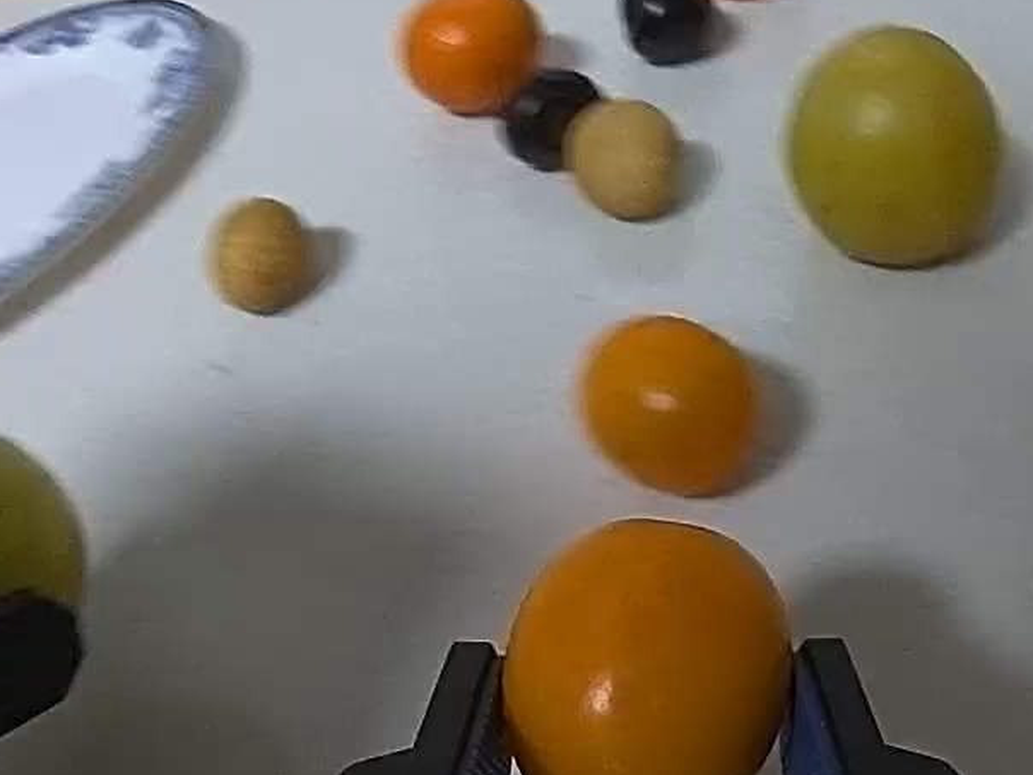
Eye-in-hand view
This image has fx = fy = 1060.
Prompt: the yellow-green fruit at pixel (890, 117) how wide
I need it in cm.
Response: 4.5 cm

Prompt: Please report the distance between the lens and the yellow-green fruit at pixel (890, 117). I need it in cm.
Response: 20.2 cm

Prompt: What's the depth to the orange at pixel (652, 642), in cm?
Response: 10.2 cm

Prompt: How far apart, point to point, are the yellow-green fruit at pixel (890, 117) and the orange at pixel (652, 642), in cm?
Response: 13.6 cm

